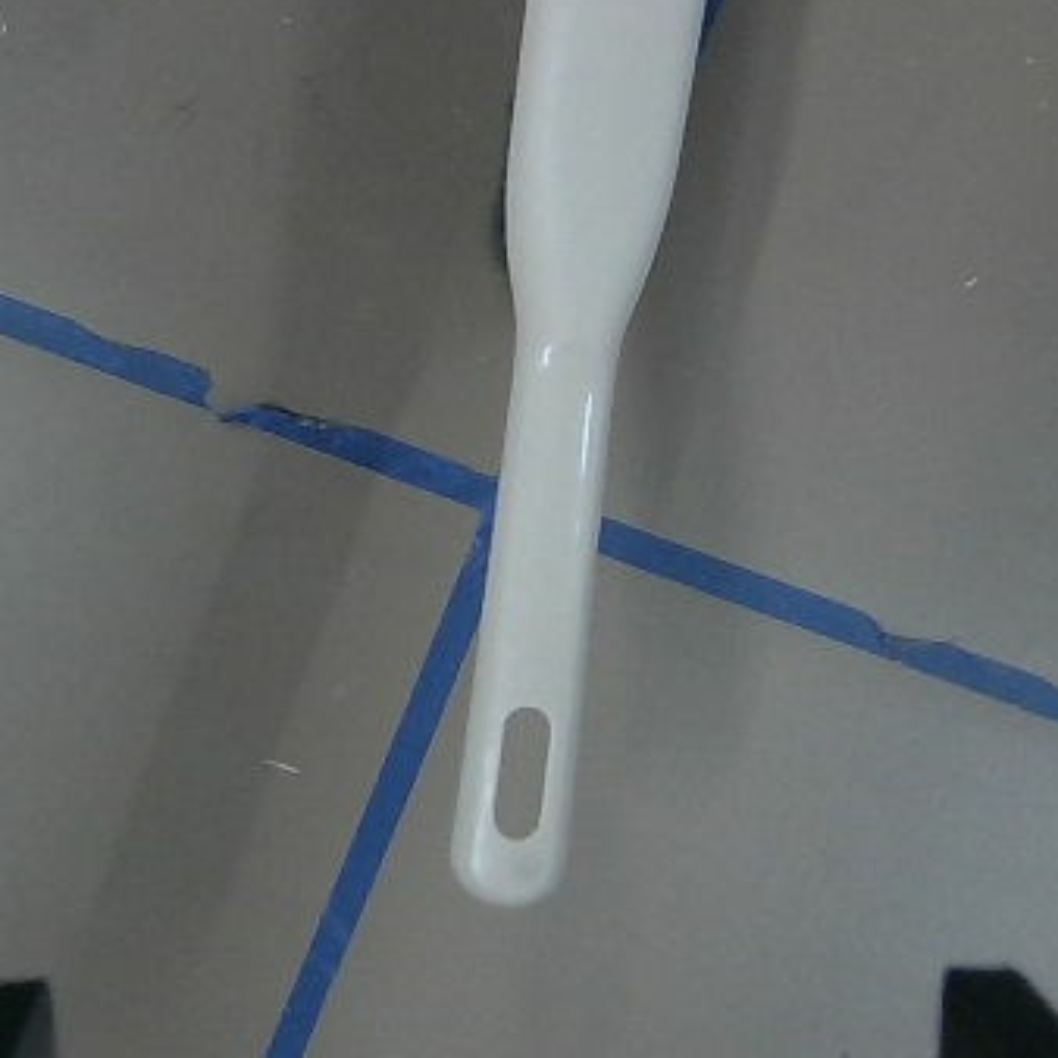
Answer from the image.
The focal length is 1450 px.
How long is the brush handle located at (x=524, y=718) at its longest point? Best guess, 12.1 cm.
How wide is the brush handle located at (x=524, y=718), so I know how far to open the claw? 2.3 cm, roughly.
